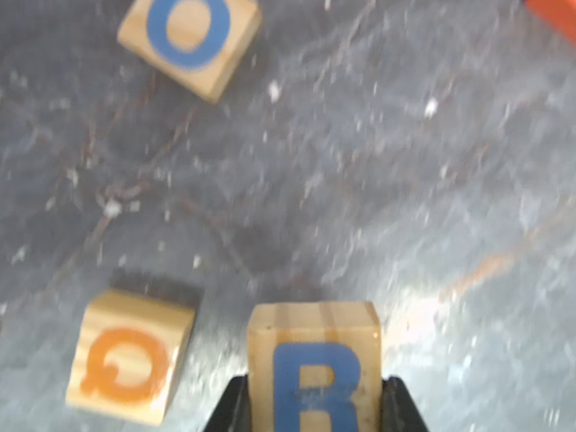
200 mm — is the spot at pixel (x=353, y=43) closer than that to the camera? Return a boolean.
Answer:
true
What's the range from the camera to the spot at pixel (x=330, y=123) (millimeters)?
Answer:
126
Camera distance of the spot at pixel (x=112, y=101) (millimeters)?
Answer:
126
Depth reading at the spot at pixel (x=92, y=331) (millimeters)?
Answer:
122
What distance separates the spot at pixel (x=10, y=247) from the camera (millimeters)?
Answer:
133
